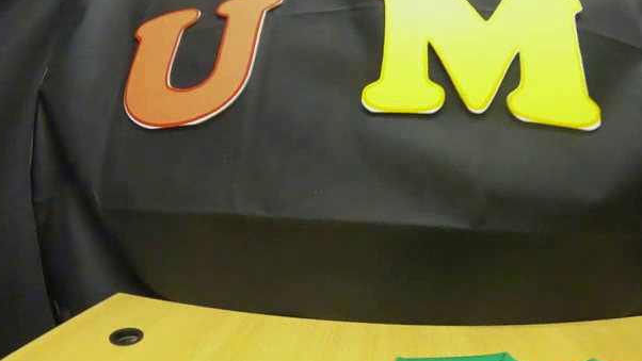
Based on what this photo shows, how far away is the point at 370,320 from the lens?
1.444ft

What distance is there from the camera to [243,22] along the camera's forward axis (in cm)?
51.2

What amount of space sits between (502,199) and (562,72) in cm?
23.2

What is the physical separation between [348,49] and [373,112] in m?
0.122

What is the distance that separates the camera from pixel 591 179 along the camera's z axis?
35.0cm

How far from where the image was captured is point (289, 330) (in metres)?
0.426

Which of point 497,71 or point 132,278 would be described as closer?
point 497,71

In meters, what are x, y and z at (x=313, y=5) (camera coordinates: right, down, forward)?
(-0.023, -0.327, 0.490)

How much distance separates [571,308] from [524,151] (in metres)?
0.276

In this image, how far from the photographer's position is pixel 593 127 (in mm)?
351

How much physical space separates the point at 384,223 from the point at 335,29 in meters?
0.336

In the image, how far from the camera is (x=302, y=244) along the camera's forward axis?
1.476 feet

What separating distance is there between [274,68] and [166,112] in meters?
0.192

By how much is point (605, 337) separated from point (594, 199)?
0.231 metres

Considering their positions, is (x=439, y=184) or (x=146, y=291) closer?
(x=439, y=184)

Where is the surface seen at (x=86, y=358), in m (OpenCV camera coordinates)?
(-0.314, 0.227, 0.303)

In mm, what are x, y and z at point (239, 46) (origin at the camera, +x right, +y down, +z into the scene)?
(-135, -252, 506)

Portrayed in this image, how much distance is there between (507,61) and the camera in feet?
1.289

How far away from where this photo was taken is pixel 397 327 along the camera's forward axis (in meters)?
0.424

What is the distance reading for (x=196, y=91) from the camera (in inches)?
20.13
